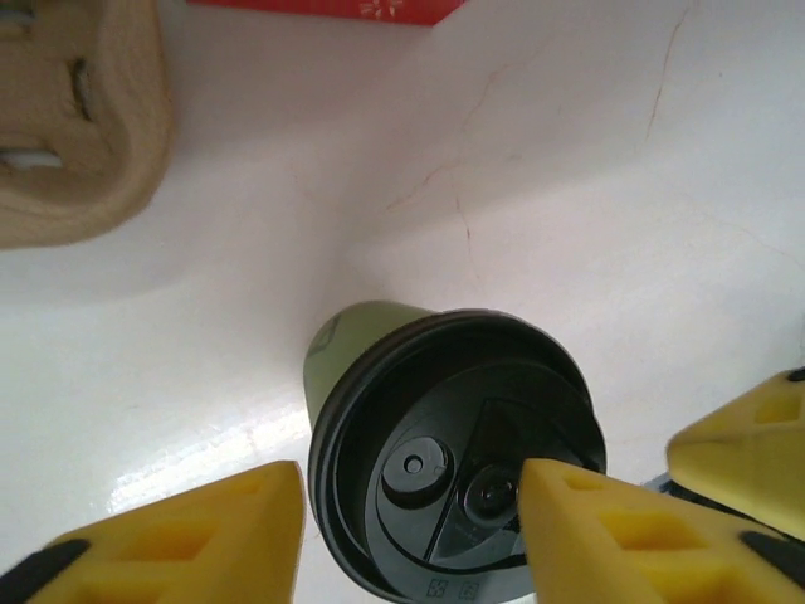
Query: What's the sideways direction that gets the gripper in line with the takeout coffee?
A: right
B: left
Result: A
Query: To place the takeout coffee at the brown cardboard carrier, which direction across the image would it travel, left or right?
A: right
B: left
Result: B
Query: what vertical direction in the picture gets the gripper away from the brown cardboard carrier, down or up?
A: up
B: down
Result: B
